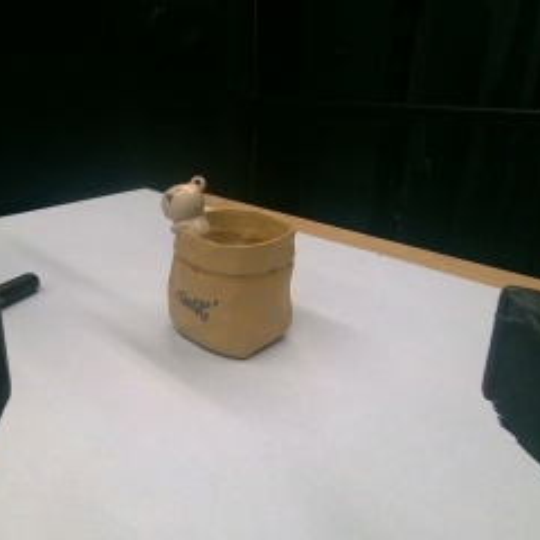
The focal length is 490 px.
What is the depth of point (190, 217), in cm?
30.4
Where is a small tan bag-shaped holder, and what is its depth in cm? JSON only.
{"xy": [230, 264], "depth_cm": 28.3}
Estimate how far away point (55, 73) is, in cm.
118.9
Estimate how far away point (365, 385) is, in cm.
28.1
